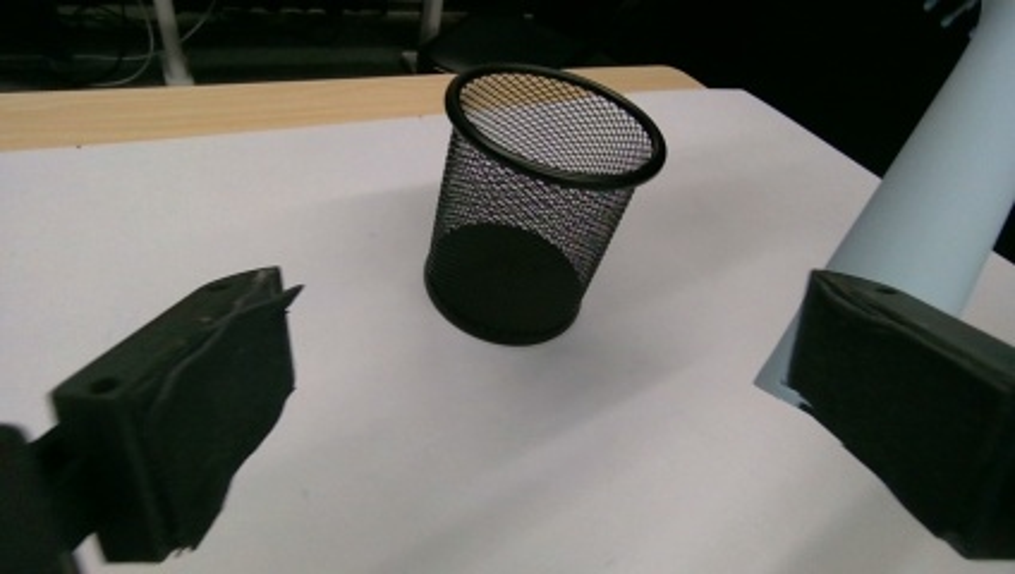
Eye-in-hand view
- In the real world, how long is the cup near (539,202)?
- 12.6cm
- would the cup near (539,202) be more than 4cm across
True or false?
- true
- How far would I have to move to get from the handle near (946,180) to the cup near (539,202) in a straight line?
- 11.3cm
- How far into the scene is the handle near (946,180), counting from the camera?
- 11.6cm
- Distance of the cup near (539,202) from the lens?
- 18.8cm
